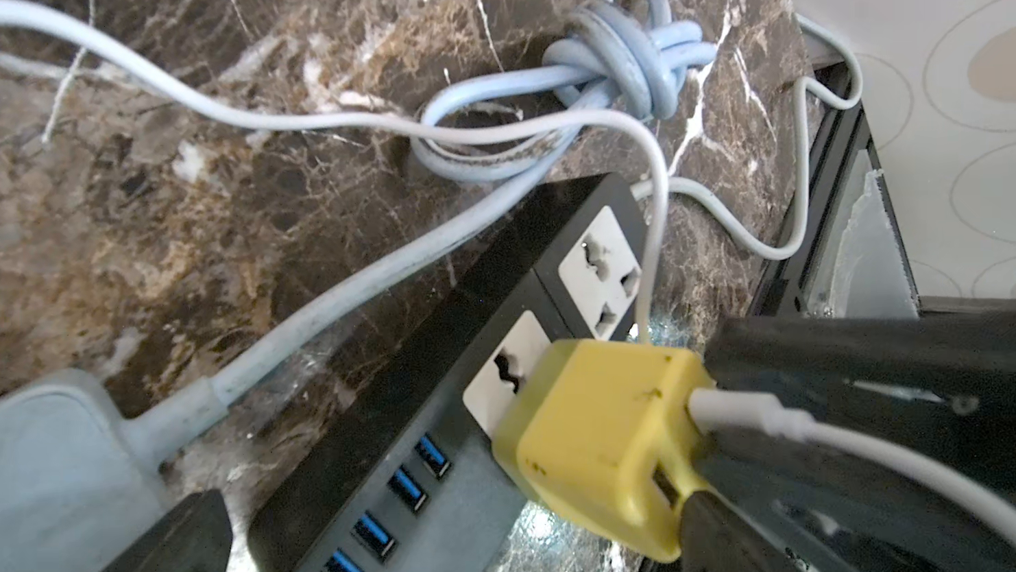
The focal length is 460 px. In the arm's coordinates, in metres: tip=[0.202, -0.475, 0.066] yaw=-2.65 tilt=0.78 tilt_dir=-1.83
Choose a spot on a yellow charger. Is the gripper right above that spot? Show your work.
Yellow charger: pixel (599, 437)
Where the gripper would land: (396, 478)
Error right in the picture ≈ 0.033 m
Error up in the picture ≈ 0.012 m
Picture right, in the arm's axes = (cos(yaw), sin(yaw)) = (cos(-2.65), sin(-2.65)) = (-0.882, -0.472)
Picture up, in the arm's axes = (-sin(yaw), cos(yaw)) = (0.472, -0.882)
Move = error right × picture right + error up × picture up = 0.033 × (-0.882, -0.472) + 0.012 × (0.472, -0.882) = (-0.023, -0.026) m
Goal = tip + move = (0.202, -0.475) + (-0.023, -0.026) = (0.179, -0.501) m
Length of the move = √((-0.023)² + (-0.026)²) = 0.035 m
Lined up (within 0.02 m)? 0.035 ≥ 0.02, so no
